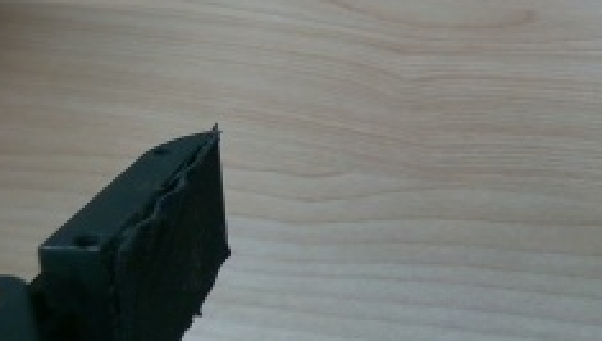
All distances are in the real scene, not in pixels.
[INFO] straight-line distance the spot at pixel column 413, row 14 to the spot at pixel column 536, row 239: 11.9 cm
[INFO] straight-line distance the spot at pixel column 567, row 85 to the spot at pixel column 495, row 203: 6.3 cm
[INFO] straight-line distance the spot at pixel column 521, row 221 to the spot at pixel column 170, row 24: 18.0 cm
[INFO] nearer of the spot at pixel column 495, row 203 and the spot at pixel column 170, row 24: the spot at pixel column 495, row 203
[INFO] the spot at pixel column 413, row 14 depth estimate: 24.2 cm
